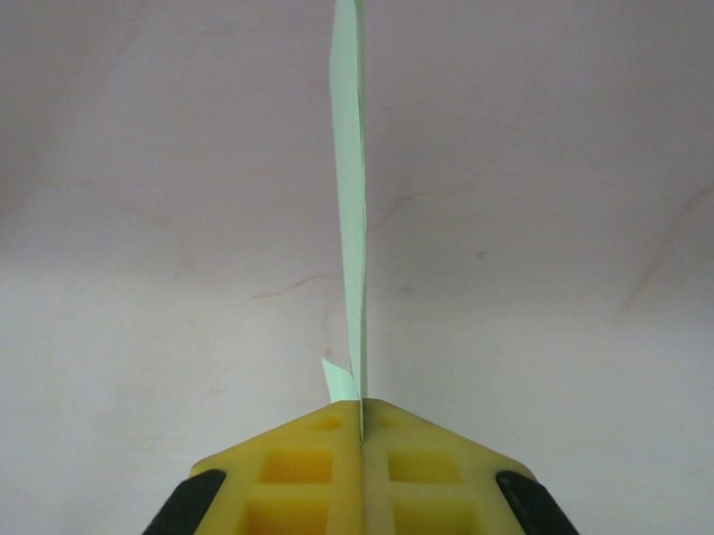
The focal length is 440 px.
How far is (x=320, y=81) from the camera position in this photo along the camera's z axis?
20.5 centimetres

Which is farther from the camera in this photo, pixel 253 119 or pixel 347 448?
pixel 253 119

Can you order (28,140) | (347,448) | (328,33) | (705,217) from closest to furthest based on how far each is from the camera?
(347,448) < (705,217) < (328,33) < (28,140)

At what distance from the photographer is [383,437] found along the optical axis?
7.4 centimetres

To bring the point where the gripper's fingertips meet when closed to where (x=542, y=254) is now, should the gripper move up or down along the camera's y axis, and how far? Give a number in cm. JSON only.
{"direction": "up", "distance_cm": 3.9}

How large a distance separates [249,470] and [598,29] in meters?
0.214

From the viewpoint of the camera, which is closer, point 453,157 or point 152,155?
point 453,157

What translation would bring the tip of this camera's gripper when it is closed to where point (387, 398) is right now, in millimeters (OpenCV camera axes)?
(13, 25, 103)

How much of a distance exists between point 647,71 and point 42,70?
0.294 m

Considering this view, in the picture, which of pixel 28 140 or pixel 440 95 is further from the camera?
pixel 28 140

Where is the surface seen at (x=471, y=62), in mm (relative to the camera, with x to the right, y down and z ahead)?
(52, -91, 193)

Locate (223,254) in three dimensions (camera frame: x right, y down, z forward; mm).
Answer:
(-63, -6, 212)

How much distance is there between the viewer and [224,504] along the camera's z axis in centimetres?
5.7

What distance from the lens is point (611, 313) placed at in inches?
7.12

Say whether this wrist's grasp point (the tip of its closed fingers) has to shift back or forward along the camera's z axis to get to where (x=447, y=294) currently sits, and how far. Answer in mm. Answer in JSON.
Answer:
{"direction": "forward", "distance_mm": 99}

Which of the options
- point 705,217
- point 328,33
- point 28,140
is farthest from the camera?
point 28,140

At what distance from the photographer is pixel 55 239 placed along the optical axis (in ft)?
0.750

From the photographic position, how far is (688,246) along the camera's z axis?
0.176 m

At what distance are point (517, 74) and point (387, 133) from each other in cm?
6.1

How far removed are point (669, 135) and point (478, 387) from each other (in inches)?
5.18

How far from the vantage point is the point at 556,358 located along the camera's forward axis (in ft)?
0.605

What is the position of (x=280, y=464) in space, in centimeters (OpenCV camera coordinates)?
(-1.2, 3.3, 7.2)

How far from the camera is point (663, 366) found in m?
0.177

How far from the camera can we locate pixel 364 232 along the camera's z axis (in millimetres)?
199

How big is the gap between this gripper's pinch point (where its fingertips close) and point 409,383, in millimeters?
105

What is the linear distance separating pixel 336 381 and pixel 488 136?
129mm

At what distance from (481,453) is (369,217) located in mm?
141
